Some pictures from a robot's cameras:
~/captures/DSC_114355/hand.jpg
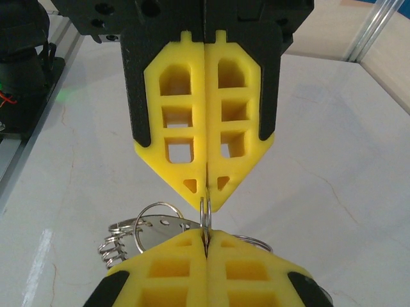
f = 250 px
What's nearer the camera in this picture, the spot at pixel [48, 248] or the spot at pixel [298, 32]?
For the spot at pixel [48, 248] versus the spot at pixel [298, 32], closer to the camera is the spot at pixel [48, 248].

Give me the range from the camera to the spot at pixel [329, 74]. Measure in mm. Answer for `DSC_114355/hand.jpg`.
Measured from the camera, the spot at pixel [329, 74] is 619 millimeters away.

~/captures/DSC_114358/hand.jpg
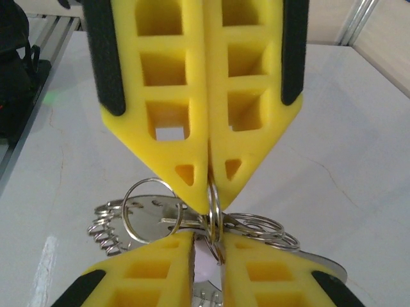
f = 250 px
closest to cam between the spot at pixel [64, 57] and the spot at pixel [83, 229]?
For the spot at pixel [64, 57] versus the spot at pixel [83, 229], closer to the camera is the spot at pixel [83, 229].

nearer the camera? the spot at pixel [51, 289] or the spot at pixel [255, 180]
Of the spot at pixel [51, 289] and the spot at pixel [255, 180], the shallower in depth is the spot at pixel [51, 289].

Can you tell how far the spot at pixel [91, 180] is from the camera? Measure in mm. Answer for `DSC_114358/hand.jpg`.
The camera is separated from the spot at pixel [91, 180] by 301 millimeters.

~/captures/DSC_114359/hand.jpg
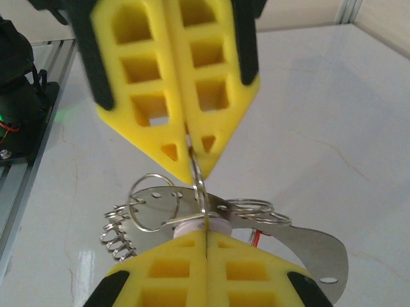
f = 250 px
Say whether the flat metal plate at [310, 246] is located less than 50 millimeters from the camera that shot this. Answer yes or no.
No.

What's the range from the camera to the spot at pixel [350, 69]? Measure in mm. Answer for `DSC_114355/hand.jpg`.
The distance between the lens and the spot at pixel [350, 69] is 659 millimeters.

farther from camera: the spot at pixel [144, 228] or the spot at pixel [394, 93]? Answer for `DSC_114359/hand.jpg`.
Looking at the spot at pixel [144, 228] and the spot at pixel [394, 93], the one further back is the spot at pixel [394, 93].

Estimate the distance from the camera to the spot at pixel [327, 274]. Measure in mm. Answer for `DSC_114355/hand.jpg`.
Along the camera's viewing axis, the spot at pixel [327, 274] is 278 millimeters out.

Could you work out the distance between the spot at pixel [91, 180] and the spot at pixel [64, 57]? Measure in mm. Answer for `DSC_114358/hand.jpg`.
The distance separating the spot at pixel [91, 180] and the spot at pixel [64, 57] is roughly 304 millimeters.

